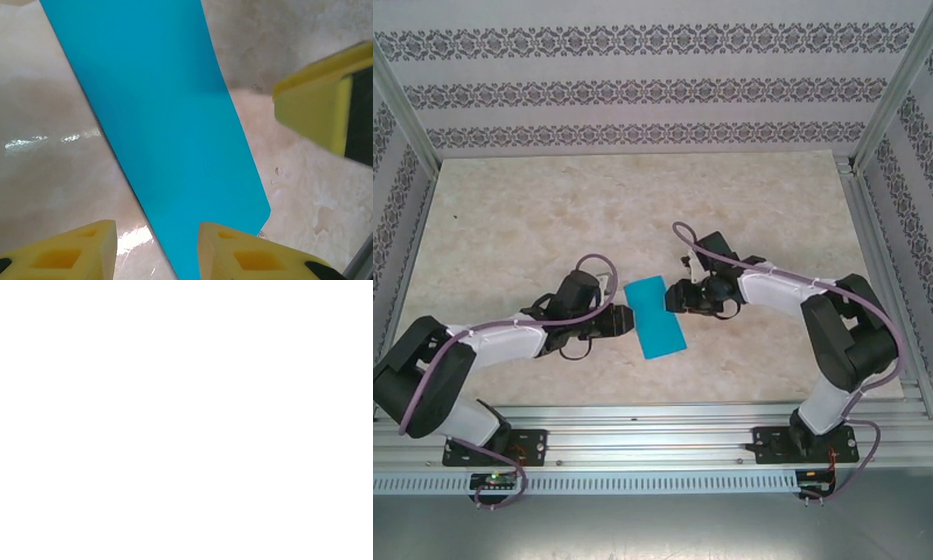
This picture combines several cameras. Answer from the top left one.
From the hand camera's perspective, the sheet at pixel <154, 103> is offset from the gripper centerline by 2.6 centimeters up.
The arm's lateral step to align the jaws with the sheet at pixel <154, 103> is 0.2 centimeters left.
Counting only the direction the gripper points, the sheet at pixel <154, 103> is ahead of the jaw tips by 6.6 centimeters.
